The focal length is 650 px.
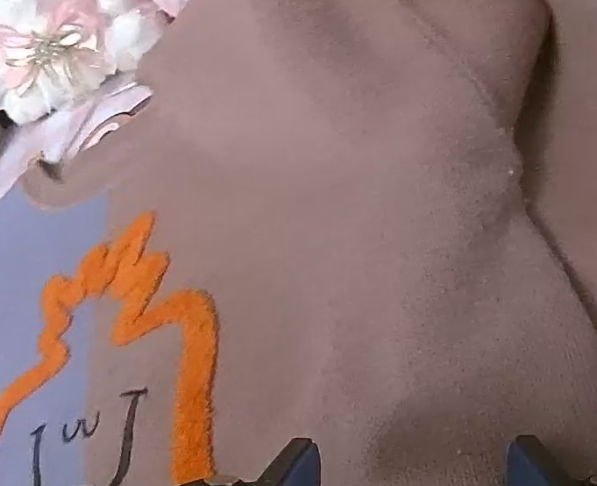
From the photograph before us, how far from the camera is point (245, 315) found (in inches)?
8.59

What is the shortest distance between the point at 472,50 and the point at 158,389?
0.160 metres

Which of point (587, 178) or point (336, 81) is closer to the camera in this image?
point (587, 178)

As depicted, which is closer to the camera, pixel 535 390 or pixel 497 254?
pixel 535 390

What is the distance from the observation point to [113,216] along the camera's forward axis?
321mm

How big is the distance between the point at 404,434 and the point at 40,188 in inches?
12.13

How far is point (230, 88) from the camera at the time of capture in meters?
0.247

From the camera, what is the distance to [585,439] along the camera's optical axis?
5.35 inches

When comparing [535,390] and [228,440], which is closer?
[535,390]

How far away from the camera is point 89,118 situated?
43.1 cm

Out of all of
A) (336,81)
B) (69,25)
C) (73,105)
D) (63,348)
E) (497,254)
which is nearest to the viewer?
(497,254)

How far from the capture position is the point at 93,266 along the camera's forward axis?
305 millimetres

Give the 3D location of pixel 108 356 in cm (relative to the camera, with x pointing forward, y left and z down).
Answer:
(26.1, 8.0, 4.5)

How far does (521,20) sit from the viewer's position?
0.627ft

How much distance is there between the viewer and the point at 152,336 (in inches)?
9.89

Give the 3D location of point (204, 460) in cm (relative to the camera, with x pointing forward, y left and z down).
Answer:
(19.0, 3.0, 6.5)

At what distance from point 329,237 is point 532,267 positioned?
6.7cm

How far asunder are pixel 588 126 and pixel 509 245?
4.8 cm

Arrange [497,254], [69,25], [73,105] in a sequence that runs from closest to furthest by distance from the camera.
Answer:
[497,254] < [69,25] < [73,105]

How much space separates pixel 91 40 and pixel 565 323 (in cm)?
36.9

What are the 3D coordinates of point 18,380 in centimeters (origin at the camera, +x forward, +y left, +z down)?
(28.7, 13.5, 6.1)

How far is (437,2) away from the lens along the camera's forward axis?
20.2 centimetres

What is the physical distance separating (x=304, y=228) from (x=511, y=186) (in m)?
0.070
